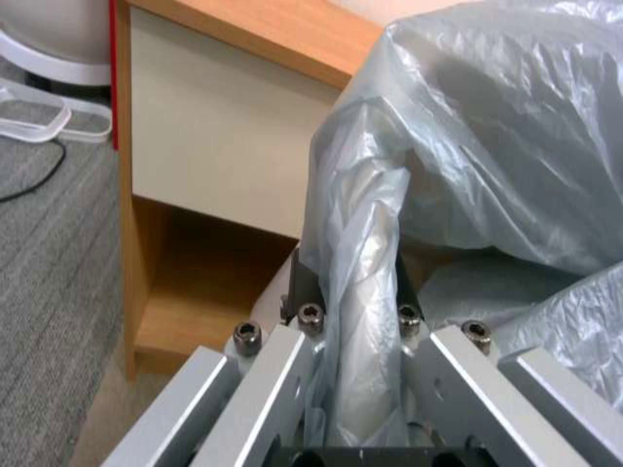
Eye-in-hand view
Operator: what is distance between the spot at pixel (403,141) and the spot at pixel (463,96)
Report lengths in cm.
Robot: 3.0
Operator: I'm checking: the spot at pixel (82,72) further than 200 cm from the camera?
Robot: Nope.
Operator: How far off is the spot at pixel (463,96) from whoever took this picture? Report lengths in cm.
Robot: 12.9
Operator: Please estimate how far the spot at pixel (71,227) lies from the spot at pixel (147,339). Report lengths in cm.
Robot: 31.6
